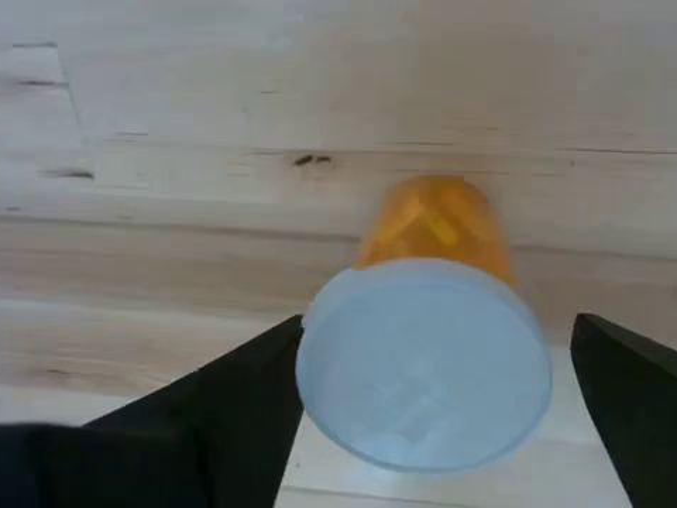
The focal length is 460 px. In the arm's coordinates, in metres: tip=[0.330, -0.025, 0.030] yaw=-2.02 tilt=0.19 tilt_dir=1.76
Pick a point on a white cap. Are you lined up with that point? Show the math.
White cap: pixel (425, 363)
Where the gripper would land: (447, 335)
Error right in the picture ≈ -0.003 m
Error up in the picture ≈ 0.015 m (as if seen from straight overhead; perspective puts the point's pixel below the landing spot)
Picture right, in the arm's axes = (cos(yaw), sin(yaw)) = (cos(-2.02), sin(-2.02)) = (-0.434, -0.901)
Picture up, in the arm's axes = (-sin(yaw), cos(yaw)) = (0.901, -0.434)
Move = error right × picture right + error up × picture up = -0.003 × (-0.434, -0.901) + 0.015 × (0.901, -0.434) = (0.015, -0.004) m
Goal = tip + move = (0.330, -0.025) + (0.015, -0.004) = (0.345, -0.029) m
Length of the move = √(0.015² + (-0.004)²) = 0.016 m
Lined up (within 0.02 m)? 0.016 < 0.02, so yes
